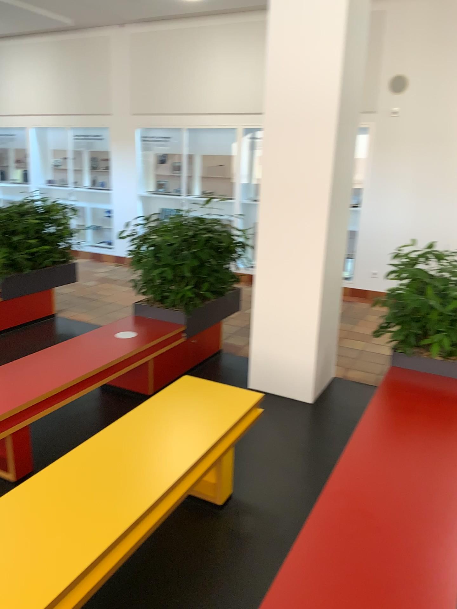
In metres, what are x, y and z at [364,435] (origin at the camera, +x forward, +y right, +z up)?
(2.35, 0.63, -0.64)

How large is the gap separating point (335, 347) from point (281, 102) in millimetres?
2425

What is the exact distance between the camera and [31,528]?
167cm

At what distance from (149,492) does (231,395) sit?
0.88m

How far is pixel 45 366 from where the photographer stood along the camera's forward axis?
2988 mm

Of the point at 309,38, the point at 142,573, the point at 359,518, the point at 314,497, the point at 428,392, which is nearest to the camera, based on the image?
the point at 359,518

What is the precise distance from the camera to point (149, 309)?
4027 millimetres

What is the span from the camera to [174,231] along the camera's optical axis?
12.7 feet

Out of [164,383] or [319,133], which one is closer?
[319,133]

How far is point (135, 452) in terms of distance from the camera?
2139 mm

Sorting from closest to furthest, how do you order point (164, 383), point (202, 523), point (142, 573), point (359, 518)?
point (359, 518), point (142, 573), point (202, 523), point (164, 383)

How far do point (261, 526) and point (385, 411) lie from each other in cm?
83

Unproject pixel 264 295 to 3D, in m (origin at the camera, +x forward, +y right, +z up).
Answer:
(3.62, 0.26, 0.02)

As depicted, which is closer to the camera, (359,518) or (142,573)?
(359,518)

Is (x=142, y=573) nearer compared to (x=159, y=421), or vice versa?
(x=142, y=573)

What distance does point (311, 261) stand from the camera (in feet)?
11.1

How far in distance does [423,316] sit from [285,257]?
965 millimetres

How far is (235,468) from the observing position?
2.82 m

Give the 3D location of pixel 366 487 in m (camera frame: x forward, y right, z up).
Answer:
(1.96, 0.54, -0.73)

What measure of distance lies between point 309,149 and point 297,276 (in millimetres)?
824

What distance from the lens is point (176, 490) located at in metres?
2.06

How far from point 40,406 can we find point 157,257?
1.50m

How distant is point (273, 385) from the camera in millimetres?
3730
